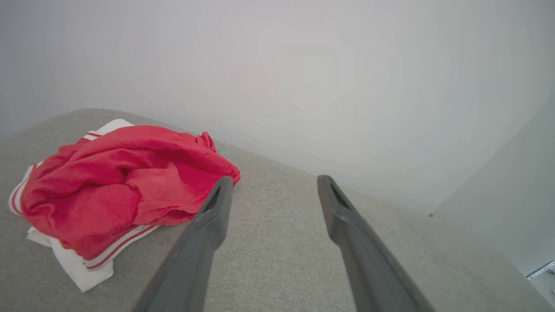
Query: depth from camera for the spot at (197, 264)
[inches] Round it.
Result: 3
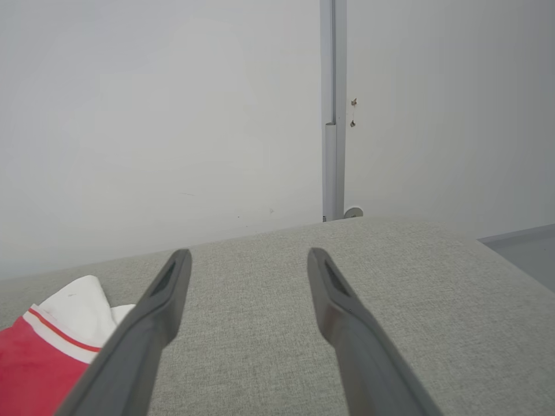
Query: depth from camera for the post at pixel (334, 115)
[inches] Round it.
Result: 23
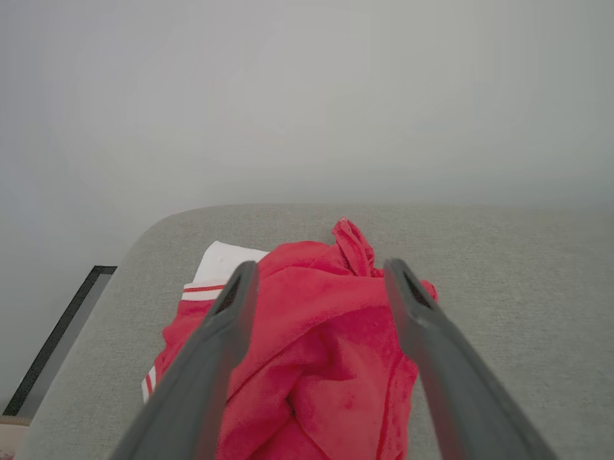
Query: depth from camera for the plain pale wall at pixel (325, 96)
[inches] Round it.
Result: 17
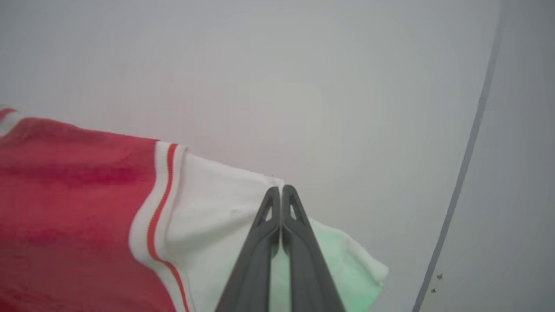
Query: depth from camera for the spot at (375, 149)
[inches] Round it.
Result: 11
